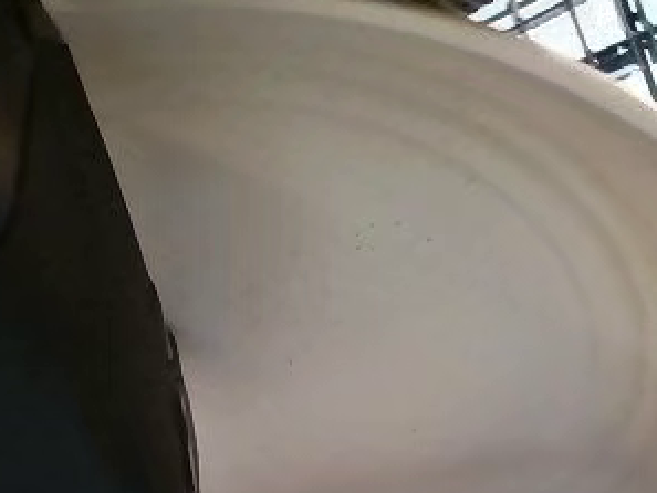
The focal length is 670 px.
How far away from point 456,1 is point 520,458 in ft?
0.342

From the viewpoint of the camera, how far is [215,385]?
0.144 metres

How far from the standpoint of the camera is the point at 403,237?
0.118m

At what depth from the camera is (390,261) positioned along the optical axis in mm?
121

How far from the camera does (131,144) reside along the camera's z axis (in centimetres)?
10.0

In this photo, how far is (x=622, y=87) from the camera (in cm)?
8.3

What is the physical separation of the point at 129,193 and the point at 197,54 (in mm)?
31

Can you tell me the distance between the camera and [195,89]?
0.299ft

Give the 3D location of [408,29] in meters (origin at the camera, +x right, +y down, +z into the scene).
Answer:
(0.008, -0.023, 0.077)

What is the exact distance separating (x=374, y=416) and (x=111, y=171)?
101 millimetres

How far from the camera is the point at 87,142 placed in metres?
0.060

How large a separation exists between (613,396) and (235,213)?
0.076 meters

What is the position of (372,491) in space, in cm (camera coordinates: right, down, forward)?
(1.1, 6.2, 16.8)

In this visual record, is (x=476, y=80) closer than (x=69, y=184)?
No

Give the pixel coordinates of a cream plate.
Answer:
(481, 334)

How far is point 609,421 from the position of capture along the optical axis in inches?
5.34

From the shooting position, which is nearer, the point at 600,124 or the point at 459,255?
the point at 600,124
